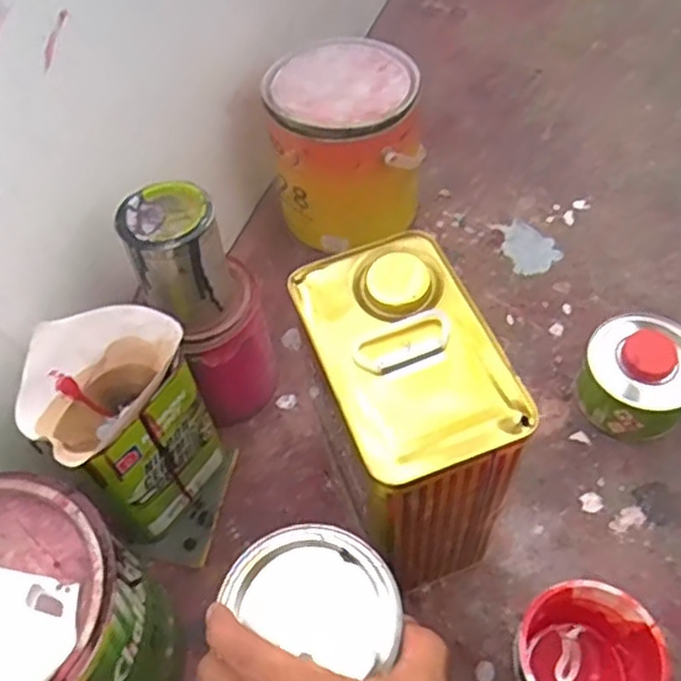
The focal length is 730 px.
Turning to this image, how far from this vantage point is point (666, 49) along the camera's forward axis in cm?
99.6

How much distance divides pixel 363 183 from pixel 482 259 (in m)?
0.170

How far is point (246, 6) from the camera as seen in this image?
3.586 feet

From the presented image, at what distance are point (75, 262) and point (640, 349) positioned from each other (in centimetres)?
48.7

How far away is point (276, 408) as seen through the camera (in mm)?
723

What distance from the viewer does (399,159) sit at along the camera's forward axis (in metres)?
0.726

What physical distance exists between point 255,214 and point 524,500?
0.440 metres

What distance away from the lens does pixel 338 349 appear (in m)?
0.457

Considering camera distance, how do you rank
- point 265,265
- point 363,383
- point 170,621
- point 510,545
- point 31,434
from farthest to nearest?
point 265,265, point 510,545, point 170,621, point 31,434, point 363,383

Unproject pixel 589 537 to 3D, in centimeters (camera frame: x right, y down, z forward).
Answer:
(21.5, 17.0, 62.9)

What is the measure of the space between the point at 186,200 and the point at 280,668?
0.358 metres

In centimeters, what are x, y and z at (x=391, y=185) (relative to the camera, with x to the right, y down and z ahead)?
(5.3, -16.1, 75.4)

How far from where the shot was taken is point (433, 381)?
1.439ft

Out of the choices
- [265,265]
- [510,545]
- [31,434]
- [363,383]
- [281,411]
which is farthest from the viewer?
[265,265]

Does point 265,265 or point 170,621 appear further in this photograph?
point 265,265

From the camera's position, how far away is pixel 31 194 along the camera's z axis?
1.710ft

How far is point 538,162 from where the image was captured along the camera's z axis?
87.7 cm

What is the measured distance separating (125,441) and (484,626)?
32.4 cm

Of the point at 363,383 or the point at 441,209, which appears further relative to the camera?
the point at 441,209

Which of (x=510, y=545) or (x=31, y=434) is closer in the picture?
(x=31, y=434)

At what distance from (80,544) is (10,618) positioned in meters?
0.056

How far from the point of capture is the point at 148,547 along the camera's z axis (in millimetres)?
649

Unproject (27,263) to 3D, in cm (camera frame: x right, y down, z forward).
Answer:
(-23.0, -5.7, 53.5)
